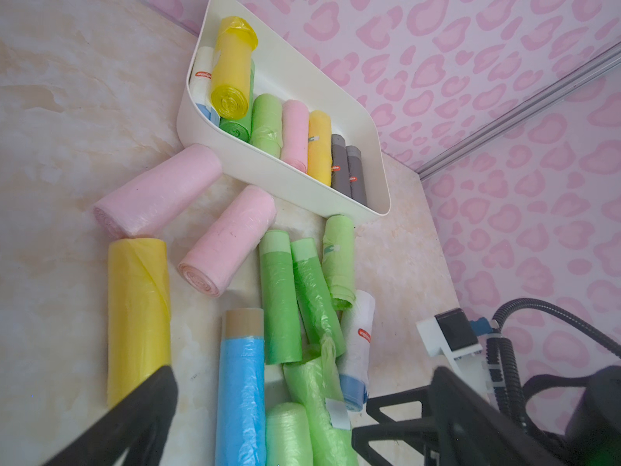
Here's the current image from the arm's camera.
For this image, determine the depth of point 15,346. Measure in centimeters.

That's 18.2 centimeters.

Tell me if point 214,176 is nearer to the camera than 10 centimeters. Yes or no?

No.

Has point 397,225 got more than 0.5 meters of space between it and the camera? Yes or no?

Yes.

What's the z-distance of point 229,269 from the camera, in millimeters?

265 millimeters or so.

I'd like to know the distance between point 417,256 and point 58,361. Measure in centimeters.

It comes to 63.1 centimeters.

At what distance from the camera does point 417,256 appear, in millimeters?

633 millimeters or so.

